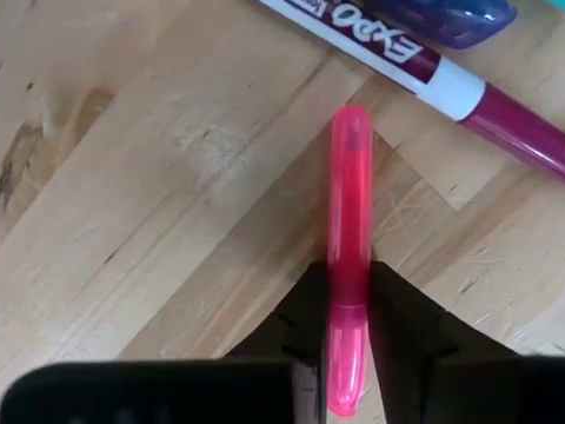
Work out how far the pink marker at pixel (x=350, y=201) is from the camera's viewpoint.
9.8 centimetres
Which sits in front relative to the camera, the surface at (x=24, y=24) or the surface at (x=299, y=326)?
the surface at (x=299, y=326)
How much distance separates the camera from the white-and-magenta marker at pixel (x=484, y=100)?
8.8 centimetres
